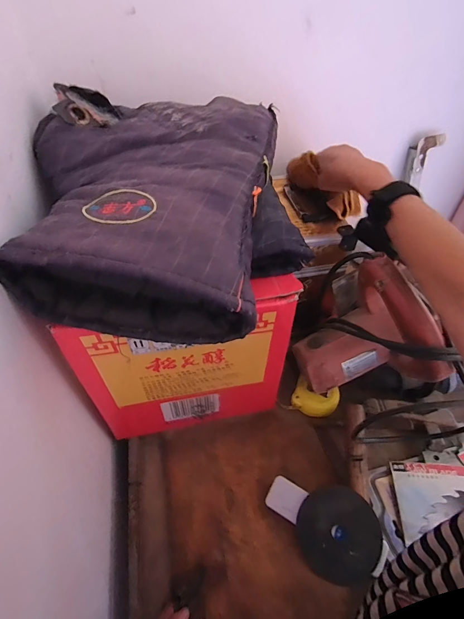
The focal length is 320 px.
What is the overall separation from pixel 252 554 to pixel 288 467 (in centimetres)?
11.2

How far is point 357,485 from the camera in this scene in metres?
0.40

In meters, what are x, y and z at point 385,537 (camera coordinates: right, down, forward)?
(0.188, 0.280, 0.392)

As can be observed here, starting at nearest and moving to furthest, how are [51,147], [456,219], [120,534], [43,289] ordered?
1. [43,289]
2. [51,147]
3. [120,534]
4. [456,219]

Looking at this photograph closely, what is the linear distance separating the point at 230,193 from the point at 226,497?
1.246 feet

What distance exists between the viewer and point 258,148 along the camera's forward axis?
0.34 m

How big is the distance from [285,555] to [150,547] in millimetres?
166

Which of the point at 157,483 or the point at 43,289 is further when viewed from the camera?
the point at 157,483

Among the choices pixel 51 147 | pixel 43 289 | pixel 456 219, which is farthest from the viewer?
pixel 456 219

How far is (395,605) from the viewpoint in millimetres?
271

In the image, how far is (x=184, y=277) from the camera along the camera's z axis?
23.7 centimetres

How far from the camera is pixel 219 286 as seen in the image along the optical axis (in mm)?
242

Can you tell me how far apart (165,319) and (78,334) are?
0.09 metres

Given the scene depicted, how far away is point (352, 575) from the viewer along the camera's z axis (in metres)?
0.36

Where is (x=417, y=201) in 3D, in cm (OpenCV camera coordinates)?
(19.7, -11.5, 33.8)

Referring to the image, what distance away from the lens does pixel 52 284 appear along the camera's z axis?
26.7cm

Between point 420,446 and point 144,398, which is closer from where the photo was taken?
point 144,398

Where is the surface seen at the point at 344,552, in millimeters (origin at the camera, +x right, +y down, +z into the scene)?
(132, 286, 374)

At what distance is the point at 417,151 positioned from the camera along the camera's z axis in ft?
2.09

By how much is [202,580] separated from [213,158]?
46.6cm

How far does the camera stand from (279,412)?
499 mm

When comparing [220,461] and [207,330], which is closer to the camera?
[207,330]

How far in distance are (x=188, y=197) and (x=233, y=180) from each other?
0.05 m
